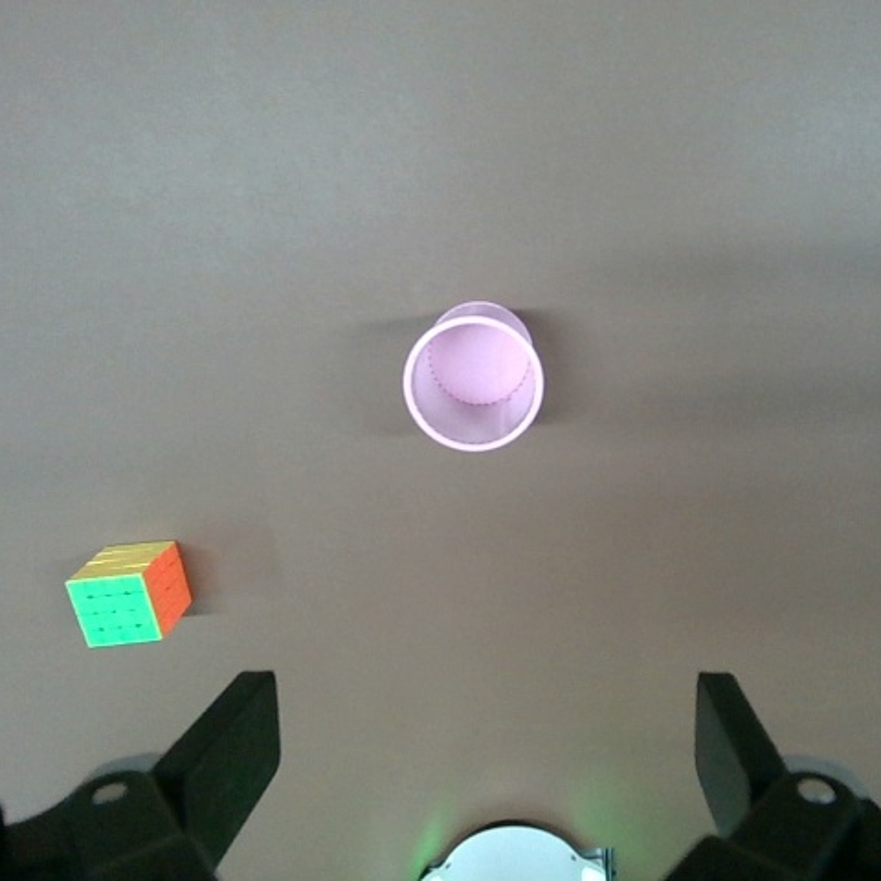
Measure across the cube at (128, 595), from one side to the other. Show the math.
Actual size: about 7.8 cm
Edge pixels: (123, 546), (134, 641)
Size in pixels = sqrt((134 - 123)^2 + (641 - 546)^2) = 96 px
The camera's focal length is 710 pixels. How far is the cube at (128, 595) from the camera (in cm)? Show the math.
Distance = focal length * actual size / size in pixels = 710 * 7.8 / 96 = 57.7 cm
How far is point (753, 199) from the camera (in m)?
0.521
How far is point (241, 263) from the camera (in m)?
0.524
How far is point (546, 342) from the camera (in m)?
0.550
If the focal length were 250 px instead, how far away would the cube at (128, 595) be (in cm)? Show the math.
Distance = focal length * actual size / size in pixels = 250 * 7.8 / 96 = 20.3 cm
